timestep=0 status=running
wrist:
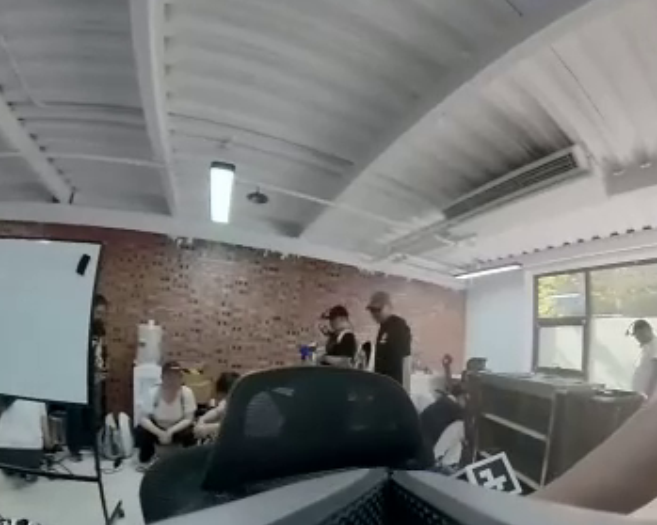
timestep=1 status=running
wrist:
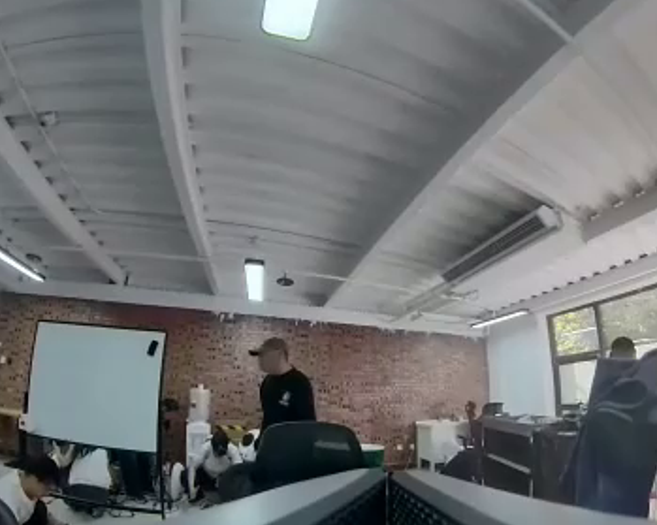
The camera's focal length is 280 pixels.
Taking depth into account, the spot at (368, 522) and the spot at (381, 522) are 8 millimeters apart.
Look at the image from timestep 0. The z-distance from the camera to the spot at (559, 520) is 40 millimeters.
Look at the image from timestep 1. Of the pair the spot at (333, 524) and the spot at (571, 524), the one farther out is the spot at (333, 524).
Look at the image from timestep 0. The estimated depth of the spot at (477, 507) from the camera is 57 millimeters.
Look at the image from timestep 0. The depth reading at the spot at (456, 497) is 65 millimeters.
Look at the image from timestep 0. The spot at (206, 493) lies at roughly 319 millimeters from the camera.
